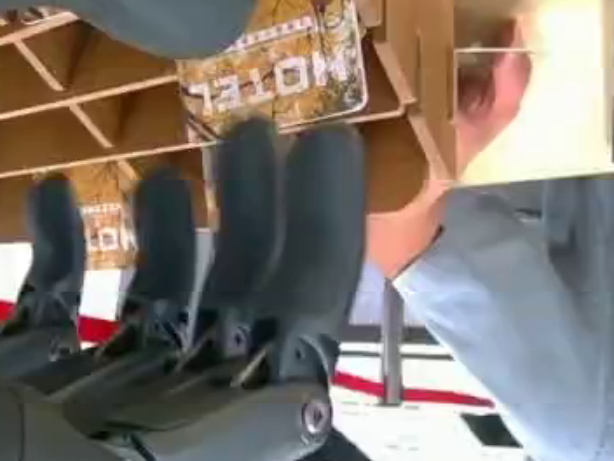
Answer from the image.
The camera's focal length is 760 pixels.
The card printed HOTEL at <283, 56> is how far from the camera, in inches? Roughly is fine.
7
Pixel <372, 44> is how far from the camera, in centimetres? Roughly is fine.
20
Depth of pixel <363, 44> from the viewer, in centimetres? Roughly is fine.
19
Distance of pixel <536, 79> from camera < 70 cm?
yes
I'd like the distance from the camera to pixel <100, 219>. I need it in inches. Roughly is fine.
11
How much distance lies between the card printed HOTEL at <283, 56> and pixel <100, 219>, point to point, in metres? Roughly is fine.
0.12
